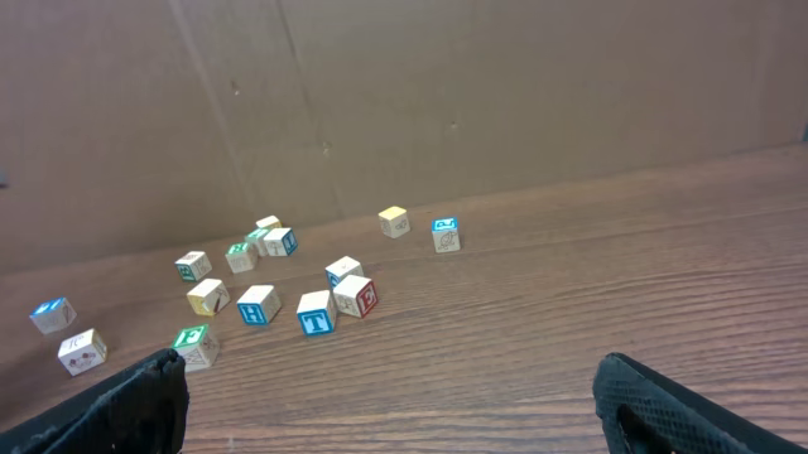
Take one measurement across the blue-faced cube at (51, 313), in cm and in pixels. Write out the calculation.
Physical span ~ 3.8 cm
Opposite edges: (45, 303), (61, 328)
Apparent span = sqrt((61 - 45)**2 + (328 - 303)**2) = 30 px
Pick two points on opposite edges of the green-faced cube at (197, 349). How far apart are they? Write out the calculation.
Physical span ~ 4.4 cm
Opposite edges: (185, 329), (208, 367)
Apparent span = sqrt((208 - 185)**2 + (367 - 329)**2) = 44 px
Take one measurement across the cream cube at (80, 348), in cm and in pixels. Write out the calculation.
Physical span ~ 3.8 cm
Opposite edges: (75, 335), (89, 368)
Apparent span = sqrt((89 - 75)**2 + (368 - 335)**2) = 36 px
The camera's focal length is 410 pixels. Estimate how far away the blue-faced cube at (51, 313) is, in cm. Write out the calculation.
Distance from the camera = focal length * physical span / apparent span = 410 * 3.8 / 30 = 51.9 cm
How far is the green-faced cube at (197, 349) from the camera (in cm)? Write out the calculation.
Distance from the camera = focal length * physical span / apparent span = 410 * 4.4 / 44 = 41.0 cm
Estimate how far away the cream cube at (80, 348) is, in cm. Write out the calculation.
Distance from the camera = focal length * physical span / apparent span = 410 * 3.8 / 36 = 43.3 cm
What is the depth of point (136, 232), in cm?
71.1
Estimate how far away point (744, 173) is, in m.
0.517
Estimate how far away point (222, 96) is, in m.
0.586
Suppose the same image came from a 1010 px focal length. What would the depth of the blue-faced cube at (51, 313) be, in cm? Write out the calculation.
Distance from the camera = focal length * physical span / apparent span = 1010 * 3.8 / 30 = 127.9 cm
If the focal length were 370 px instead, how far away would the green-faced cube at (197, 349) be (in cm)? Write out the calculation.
Distance from the camera = focal length * physical span / apparent span = 370 * 4.4 / 44 = 37.0 cm
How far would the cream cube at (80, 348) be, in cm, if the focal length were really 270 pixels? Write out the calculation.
Distance from the camera = focal length * physical span / apparent span = 270 * 3.8 / 36 = 28.5 cm
